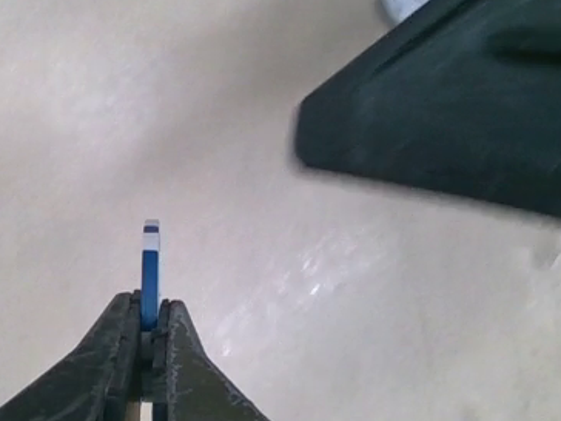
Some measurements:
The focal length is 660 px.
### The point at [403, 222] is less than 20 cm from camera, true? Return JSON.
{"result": false}

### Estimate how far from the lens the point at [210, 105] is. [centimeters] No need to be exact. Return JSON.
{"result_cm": 26}

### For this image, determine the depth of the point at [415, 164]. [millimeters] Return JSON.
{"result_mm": 103}

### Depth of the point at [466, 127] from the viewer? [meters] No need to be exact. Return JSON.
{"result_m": 0.10}

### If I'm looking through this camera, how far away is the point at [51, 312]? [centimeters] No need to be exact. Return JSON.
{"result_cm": 25}

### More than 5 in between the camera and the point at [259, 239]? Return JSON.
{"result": true}

